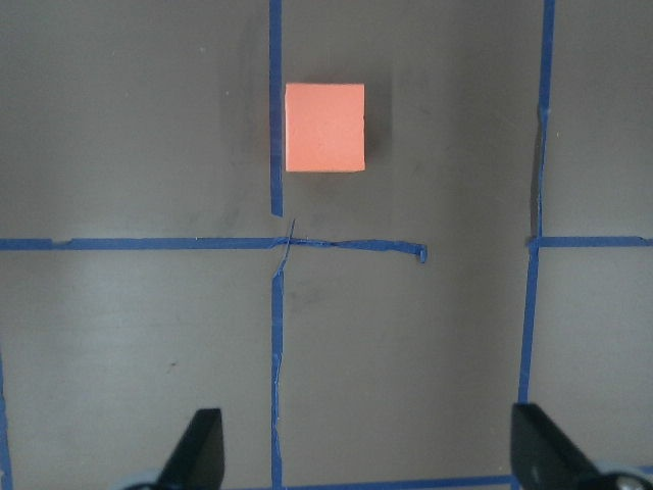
- width check, the orange block @ (324, 112) vs 0.03m: is it wider
Write 1 for yes and 0 for no.
- 1
